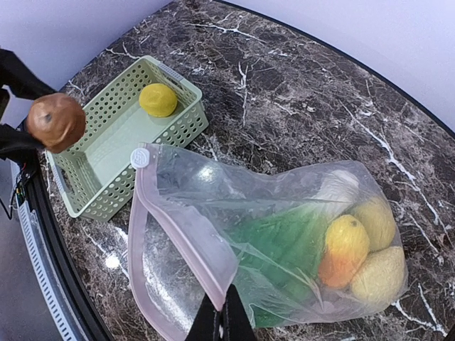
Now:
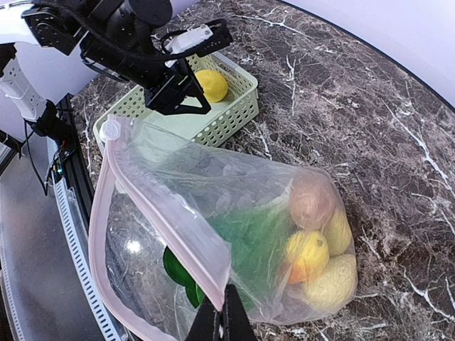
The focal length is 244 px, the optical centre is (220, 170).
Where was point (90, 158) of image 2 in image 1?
[49, 180]
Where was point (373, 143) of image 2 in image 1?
[331, 149]
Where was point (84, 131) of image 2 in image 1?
[44, 151]
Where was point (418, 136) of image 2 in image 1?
[381, 137]
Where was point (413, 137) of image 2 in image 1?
[375, 138]
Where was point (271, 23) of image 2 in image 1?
[224, 30]
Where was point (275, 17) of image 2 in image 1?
[229, 23]
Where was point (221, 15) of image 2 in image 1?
[176, 24]
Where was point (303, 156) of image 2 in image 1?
[255, 168]
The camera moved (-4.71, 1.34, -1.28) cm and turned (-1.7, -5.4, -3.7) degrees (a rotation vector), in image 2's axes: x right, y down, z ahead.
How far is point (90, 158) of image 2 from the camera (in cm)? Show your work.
Same point in image 1: (49, 180)
Lens distortion: too large to triangulate
Depth ≈ 55.0 cm
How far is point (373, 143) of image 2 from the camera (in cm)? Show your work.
Same point in image 1: (331, 149)
Lens distortion: too large to triangulate
Depth ≈ 36.6 cm
